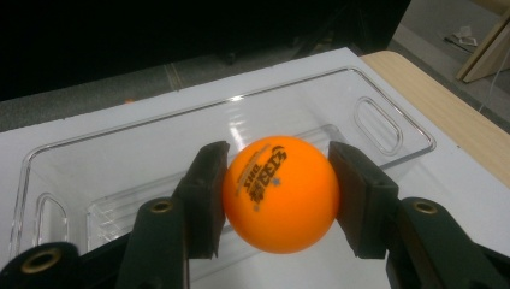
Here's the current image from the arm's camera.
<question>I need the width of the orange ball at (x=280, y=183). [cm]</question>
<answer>3.6</answer>
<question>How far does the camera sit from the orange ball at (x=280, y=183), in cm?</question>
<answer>7.4</answer>
